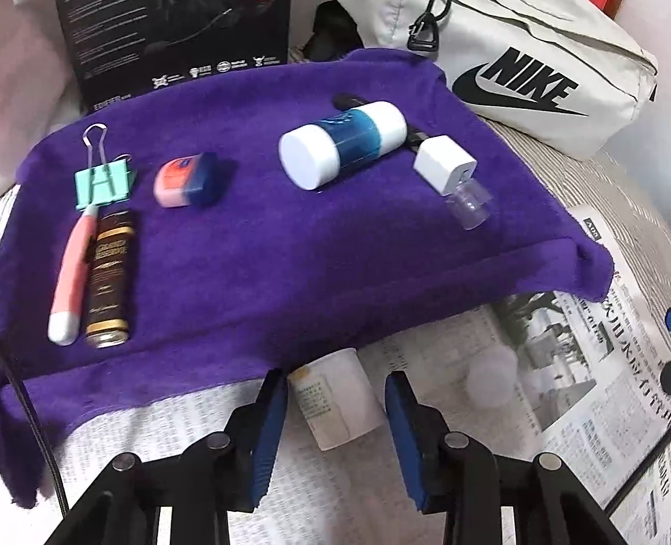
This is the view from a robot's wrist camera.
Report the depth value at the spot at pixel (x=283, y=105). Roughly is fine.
about 0.22 meters
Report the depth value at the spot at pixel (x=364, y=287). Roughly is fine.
about 0.15 meters
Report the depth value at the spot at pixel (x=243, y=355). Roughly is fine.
about 0.10 meters
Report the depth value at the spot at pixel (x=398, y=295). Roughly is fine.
about 0.12 meters
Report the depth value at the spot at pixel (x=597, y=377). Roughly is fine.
about 0.14 meters
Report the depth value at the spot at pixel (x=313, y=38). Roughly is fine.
about 0.29 meters
